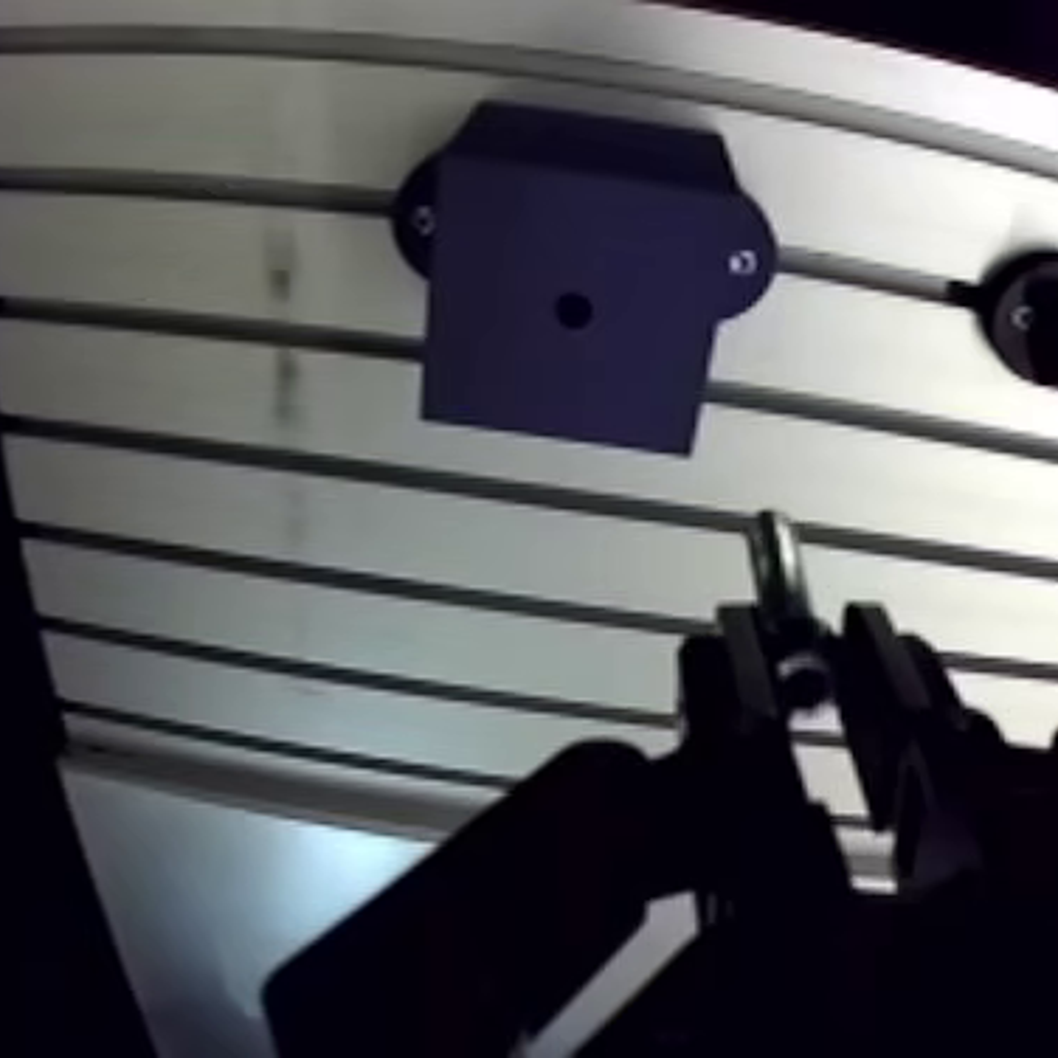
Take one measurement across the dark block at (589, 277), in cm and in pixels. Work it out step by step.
True span ≈ 11.1 cm
Opposite edges: (400, 251), (754, 300)
Span in the image = sqrt((754 - 400)^2 + (300 - 251)^2) = 357 px
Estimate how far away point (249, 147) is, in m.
0.314
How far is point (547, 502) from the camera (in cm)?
38.9
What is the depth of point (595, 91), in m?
0.305
